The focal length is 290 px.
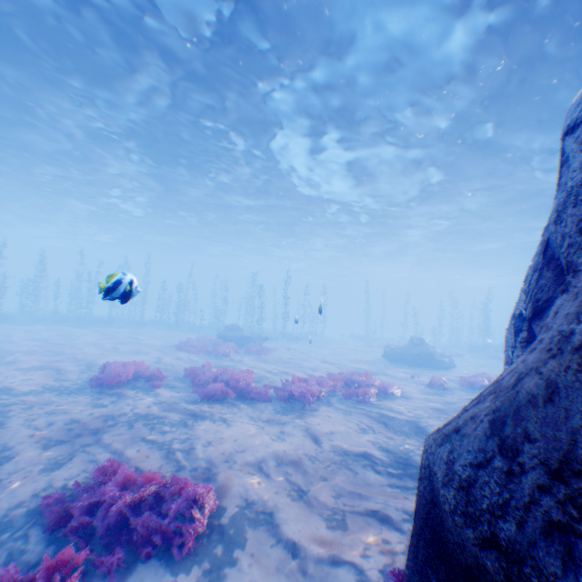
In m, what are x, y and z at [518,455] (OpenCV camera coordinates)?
(1.54, 1.11, 1.97)

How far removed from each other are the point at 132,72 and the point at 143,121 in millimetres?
3592

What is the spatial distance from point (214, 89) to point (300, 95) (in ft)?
12.7

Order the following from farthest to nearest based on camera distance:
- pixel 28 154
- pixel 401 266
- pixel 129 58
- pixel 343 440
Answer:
pixel 401 266, pixel 28 154, pixel 129 58, pixel 343 440

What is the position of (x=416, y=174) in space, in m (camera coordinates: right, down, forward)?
(8.16, -7.57, 18.86)

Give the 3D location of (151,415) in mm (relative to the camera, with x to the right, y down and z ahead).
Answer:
(-3828, 3404, 7980)

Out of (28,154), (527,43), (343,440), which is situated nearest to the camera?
(343,440)

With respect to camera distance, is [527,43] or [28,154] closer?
[527,43]

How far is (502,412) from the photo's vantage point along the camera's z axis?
2230 mm

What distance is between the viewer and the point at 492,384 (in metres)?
2.90

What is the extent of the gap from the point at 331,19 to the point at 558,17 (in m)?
6.87

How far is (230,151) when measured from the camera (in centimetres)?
1806

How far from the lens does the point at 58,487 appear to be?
5.03 metres

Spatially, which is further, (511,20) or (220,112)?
(220,112)

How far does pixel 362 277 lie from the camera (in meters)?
69.6

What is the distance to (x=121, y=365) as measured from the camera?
34.1ft

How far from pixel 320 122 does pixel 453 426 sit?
15.4 meters

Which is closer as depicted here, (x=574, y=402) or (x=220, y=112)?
(x=574, y=402)

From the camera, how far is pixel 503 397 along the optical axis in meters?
2.27

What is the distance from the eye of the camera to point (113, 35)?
424 inches

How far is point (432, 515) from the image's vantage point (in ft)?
8.41

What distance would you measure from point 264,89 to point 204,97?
2998 millimetres

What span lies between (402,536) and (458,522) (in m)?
2.67
